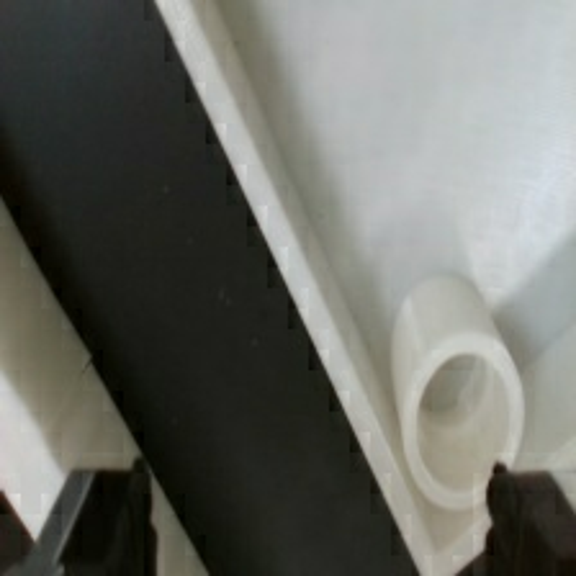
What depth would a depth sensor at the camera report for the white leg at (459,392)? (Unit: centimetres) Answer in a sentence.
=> The estimated depth of the white leg at (459,392) from the camera is 14.1 cm.
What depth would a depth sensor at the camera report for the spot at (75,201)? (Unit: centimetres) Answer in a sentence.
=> The estimated depth of the spot at (75,201) from the camera is 13.8 cm.
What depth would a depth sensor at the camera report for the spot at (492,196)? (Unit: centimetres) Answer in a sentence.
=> The estimated depth of the spot at (492,196) from the camera is 12.6 cm.
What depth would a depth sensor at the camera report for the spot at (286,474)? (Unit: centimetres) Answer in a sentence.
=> The estimated depth of the spot at (286,474) from the camera is 15.5 cm.
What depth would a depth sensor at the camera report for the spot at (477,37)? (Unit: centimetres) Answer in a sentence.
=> The estimated depth of the spot at (477,37) from the camera is 11.7 cm.
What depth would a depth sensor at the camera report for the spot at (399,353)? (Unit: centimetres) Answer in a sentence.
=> The estimated depth of the spot at (399,353) from the camera is 12.9 cm.
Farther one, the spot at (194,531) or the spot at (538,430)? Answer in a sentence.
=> Between the spot at (538,430) and the spot at (194,531), the one that lies farther from the camera is the spot at (194,531).
